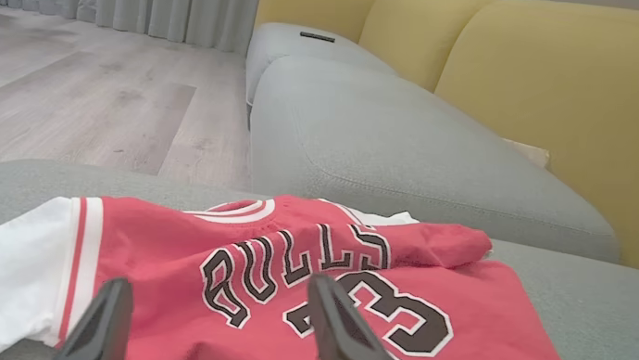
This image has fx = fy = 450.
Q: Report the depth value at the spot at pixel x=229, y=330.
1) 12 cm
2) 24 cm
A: 2
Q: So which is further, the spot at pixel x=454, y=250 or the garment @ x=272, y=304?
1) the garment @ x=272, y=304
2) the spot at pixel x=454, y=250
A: 2
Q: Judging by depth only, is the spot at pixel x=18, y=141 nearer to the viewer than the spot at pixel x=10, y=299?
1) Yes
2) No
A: 2
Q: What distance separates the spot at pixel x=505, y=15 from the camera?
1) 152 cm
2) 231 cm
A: 1
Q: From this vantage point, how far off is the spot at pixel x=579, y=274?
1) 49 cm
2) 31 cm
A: 1
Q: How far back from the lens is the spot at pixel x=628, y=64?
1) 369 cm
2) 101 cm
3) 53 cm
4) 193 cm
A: 2
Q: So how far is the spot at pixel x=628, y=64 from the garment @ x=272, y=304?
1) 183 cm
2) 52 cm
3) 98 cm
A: 3
